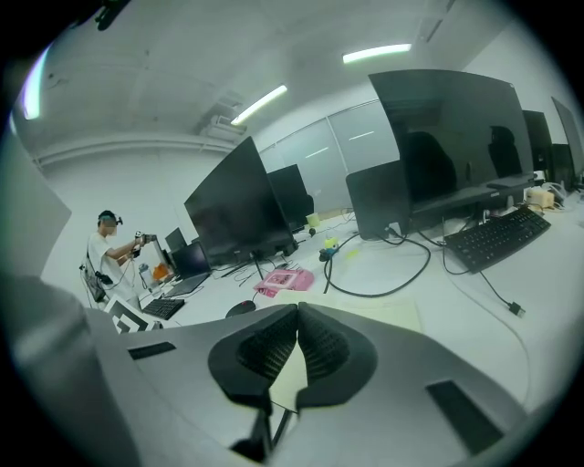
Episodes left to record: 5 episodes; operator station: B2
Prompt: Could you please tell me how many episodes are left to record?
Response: There are 5 episodes left to record.

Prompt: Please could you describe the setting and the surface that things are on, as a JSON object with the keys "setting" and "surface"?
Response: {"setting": "office or lab workspace", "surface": "white desk"}

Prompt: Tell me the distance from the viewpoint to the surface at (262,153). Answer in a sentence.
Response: From the viewpoint of this photo, the surface at (262,153) is 3100 millimetres away.

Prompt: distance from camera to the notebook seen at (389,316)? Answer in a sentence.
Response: Relative to the camera, the notebook seen at (389,316) sits at a depth of 192 millimetres.

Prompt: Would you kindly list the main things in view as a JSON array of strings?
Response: ["monitors", "keyboards", "laptop", "cables", "pink package", "person", "desk", "ceiling lights", "gripper"]

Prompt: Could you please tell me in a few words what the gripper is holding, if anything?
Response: Nothing that can be seen

